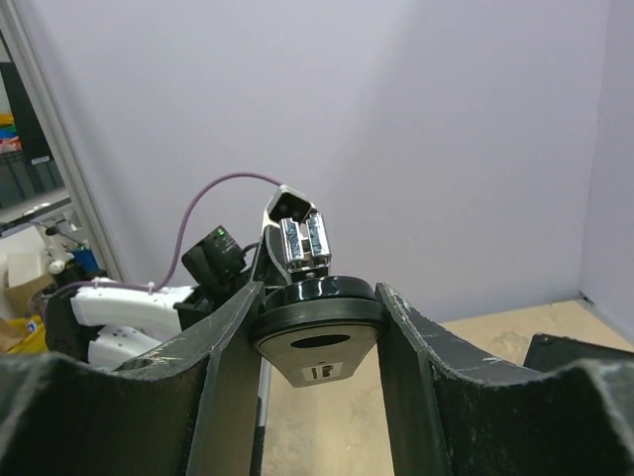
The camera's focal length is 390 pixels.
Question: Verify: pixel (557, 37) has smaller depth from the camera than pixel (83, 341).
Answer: No

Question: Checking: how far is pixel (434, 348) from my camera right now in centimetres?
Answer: The distance between the lens and pixel (434, 348) is 8.2 cm.

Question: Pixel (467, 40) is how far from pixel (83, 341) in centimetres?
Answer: The vector from pixel (83, 341) to pixel (467, 40) has a length of 80.7 cm.

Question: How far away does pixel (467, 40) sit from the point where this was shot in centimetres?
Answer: Measured from the camera, pixel (467, 40) is 70.9 cm away.

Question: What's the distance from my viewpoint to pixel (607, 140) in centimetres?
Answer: The picture puts pixel (607, 140) at a depth of 76.0 cm.

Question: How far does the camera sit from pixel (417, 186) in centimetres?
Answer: The depth of pixel (417, 186) is 81.2 cm.

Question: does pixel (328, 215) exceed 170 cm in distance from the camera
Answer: No

